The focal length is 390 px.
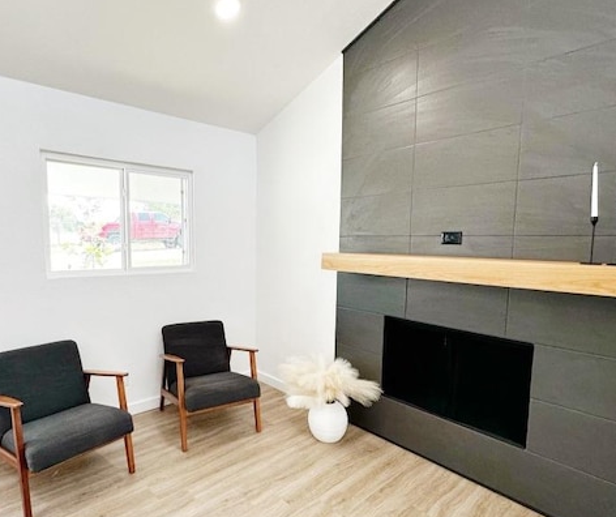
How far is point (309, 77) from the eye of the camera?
3.46 metres

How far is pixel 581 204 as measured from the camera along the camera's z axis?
204 cm

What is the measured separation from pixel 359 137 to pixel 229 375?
7.20 feet

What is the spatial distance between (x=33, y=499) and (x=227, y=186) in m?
2.82

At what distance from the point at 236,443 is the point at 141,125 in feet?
8.75

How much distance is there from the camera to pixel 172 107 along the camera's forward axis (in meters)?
3.38

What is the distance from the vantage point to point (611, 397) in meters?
1.92

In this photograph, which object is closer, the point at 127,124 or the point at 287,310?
the point at 127,124

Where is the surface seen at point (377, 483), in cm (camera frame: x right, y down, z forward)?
(44, 143, 243)

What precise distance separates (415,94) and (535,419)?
2.21m

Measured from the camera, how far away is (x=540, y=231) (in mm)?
2179

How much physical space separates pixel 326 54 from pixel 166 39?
1237 mm

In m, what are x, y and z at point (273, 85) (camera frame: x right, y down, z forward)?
(-0.29, -1.46, 3.39)

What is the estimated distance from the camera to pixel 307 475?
2.52 m

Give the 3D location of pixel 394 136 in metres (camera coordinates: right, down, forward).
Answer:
(0.63, -0.89, 2.90)

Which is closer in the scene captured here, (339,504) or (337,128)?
(339,504)

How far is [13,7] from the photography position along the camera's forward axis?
223 cm

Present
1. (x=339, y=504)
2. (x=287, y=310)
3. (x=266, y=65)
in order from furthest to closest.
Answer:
1. (x=287, y=310)
2. (x=266, y=65)
3. (x=339, y=504)

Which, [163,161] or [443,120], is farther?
[163,161]

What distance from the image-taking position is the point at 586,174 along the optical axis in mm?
2020

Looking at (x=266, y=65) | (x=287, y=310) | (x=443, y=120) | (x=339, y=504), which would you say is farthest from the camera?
(x=287, y=310)

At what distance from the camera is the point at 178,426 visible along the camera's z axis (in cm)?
319

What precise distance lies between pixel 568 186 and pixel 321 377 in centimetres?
196
